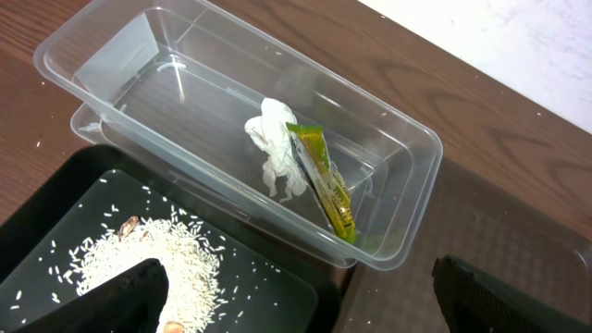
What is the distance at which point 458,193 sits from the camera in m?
0.38

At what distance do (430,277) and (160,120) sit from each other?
0.34m

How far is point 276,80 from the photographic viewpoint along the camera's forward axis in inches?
12.43

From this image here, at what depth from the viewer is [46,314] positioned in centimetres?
25.0

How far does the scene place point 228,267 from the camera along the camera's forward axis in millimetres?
290

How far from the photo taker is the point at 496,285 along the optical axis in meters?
0.07

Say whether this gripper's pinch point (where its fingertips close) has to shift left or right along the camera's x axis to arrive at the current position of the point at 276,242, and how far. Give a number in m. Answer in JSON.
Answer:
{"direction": "left", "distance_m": 0.021}

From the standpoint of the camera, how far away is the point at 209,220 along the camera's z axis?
11.82 inches

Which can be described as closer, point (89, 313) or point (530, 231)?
point (89, 313)

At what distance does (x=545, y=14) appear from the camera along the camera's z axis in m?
0.38

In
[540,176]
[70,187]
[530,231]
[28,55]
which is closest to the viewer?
[70,187]

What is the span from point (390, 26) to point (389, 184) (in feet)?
0.91

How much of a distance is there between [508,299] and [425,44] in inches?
18.91

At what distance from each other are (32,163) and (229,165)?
189 mm

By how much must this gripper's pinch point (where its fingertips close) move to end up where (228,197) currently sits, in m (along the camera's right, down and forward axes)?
(-0.067, -0.004, 0.198)

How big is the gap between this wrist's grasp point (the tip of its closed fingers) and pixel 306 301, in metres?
0.22

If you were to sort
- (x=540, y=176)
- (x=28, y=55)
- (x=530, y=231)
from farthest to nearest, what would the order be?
(x=540, y=176) > (x=530, y=231) > (x=28, y=55)

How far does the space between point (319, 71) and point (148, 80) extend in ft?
0.67

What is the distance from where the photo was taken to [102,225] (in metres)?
0.28

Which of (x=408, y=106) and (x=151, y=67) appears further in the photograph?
(x=408, y=106)

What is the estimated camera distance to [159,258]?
0.28 metres

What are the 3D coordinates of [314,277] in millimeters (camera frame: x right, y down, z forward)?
(16, 109, 298)

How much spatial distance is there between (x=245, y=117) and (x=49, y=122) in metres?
0.20

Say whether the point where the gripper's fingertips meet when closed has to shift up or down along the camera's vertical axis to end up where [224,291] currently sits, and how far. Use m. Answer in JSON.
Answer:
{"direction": "down", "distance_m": 0.084}

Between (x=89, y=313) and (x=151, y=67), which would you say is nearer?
(x=89, y=313)

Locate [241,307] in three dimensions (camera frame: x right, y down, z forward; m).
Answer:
(-0.053, 0.132, 0.281)

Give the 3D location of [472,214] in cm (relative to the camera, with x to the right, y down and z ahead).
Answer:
(21.6, 5.8, 37.1)
